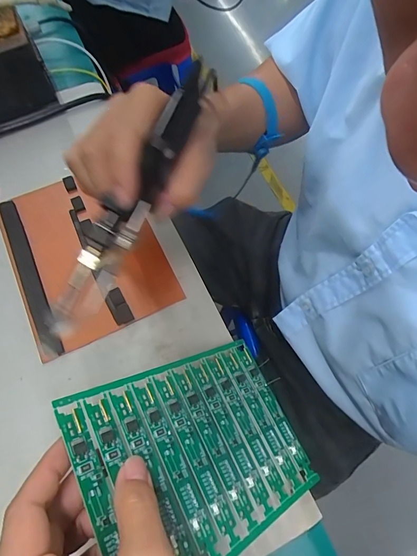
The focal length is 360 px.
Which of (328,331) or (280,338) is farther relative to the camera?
(280,338)

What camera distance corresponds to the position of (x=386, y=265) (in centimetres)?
30.7

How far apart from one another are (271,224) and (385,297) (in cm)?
30.4

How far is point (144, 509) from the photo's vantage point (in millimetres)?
173

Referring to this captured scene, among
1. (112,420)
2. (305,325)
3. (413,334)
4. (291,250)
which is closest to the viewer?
(112,420)

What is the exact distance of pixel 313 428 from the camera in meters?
0.468

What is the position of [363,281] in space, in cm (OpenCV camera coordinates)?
(14.4, 0.3, 33.9)

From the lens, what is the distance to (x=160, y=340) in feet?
1.032

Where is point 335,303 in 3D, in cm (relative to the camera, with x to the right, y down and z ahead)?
(12.9, 2.5, 36.9)

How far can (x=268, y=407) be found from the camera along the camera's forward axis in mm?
292

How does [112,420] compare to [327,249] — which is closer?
[112,420]

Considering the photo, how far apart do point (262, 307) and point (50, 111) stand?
36.6 centimetres

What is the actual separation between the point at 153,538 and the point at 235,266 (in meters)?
0.433

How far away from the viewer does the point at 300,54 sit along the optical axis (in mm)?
354

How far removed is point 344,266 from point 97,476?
27.9 cm

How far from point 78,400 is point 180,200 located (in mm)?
147

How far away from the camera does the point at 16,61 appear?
35.7 centimetres

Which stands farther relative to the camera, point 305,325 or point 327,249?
point 305,325

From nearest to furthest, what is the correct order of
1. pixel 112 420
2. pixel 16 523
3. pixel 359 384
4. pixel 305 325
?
1. pixel 16 523
2. pixel 112 420
3. pixel 359 384
4. pixel 305 325

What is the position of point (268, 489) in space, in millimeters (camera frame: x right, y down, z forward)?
(42, 146, 251)

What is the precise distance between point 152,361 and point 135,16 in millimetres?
807

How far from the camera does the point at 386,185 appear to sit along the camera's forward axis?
281mm

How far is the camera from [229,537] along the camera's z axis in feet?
0.718
